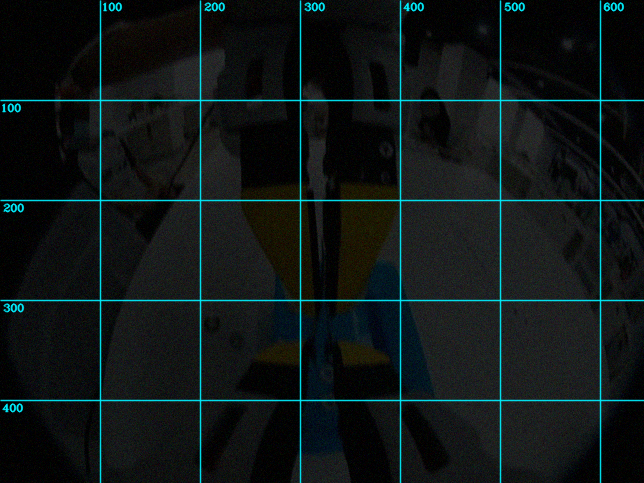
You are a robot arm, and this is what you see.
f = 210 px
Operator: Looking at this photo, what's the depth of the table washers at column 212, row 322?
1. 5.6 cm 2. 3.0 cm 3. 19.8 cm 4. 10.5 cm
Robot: 3
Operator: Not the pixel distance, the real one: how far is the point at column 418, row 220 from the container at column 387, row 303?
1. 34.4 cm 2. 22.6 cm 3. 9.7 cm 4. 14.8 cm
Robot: 2
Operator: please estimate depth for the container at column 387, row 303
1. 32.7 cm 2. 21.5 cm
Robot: 2
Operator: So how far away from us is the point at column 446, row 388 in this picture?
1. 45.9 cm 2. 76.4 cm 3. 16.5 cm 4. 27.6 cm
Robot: 3
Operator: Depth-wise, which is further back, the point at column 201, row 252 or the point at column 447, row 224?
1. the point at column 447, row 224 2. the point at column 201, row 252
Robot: 1
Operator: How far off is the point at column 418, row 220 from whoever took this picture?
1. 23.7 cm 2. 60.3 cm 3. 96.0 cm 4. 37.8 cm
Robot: 4
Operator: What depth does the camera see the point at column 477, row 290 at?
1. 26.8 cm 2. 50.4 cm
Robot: 1
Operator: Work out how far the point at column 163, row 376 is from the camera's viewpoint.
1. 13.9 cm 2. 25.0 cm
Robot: 1
